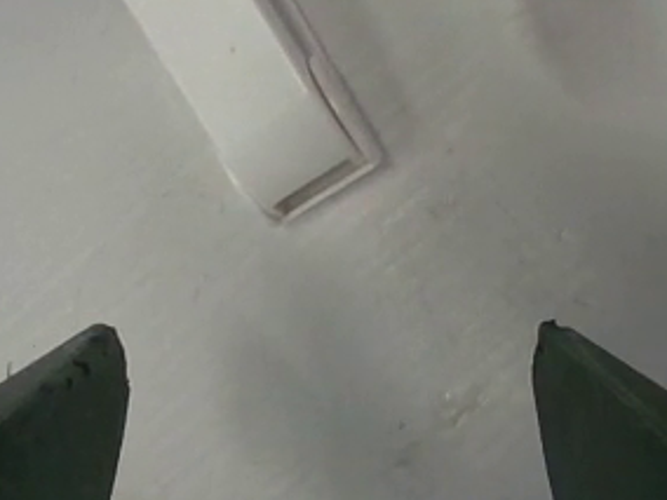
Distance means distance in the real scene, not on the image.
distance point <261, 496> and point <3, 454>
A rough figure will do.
11 centimetres
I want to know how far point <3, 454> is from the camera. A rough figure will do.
10 centimetres
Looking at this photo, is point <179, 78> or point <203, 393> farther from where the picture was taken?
point <203, 393>
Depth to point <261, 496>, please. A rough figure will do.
20 centimetres
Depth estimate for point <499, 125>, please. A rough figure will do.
19 centimetres
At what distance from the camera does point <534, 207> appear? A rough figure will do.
19 centimetres
